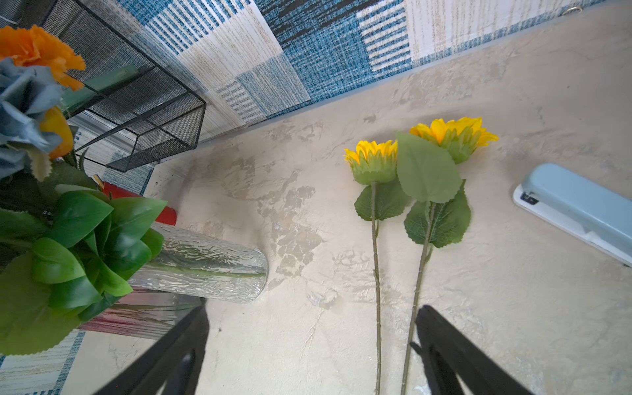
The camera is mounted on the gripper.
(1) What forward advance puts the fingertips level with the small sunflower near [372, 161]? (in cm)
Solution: 21.4 centimeters
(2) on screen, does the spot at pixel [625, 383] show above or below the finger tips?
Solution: Below
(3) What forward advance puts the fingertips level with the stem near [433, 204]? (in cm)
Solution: 17.5 centimeters
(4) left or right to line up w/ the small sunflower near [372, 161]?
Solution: Right
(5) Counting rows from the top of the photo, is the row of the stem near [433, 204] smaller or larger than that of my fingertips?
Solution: Smaller
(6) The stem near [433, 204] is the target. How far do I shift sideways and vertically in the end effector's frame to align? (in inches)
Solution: Right 5.7 inches, then down 1.6 inches
